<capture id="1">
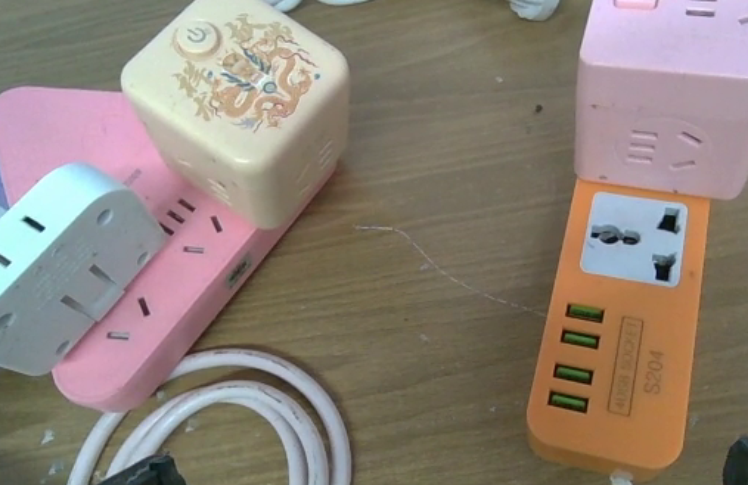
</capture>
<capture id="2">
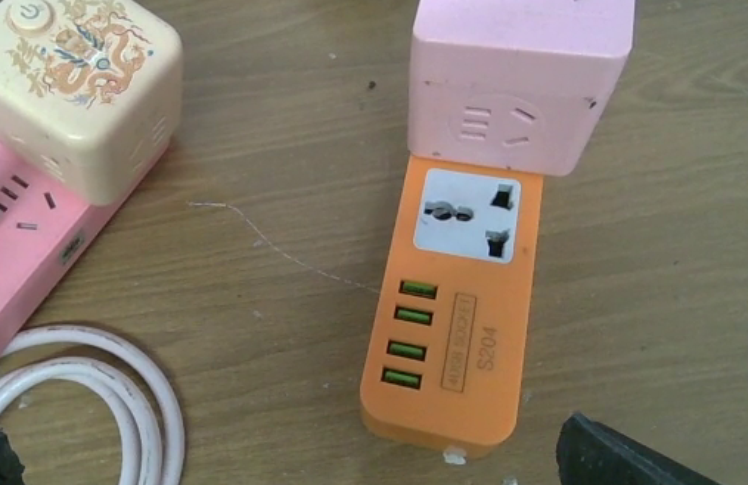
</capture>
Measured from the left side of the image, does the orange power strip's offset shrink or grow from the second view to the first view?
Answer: Grow
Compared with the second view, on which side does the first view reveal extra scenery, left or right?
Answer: Left
